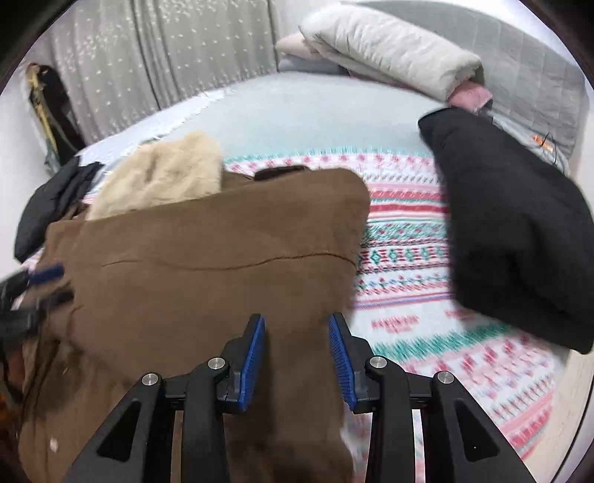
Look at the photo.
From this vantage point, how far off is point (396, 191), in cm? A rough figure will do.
25 cm
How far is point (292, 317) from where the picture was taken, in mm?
135 mm
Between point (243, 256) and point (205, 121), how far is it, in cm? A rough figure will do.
58 cm
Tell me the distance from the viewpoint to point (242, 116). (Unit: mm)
492 mm
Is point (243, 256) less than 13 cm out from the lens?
No
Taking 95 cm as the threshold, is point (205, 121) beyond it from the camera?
No
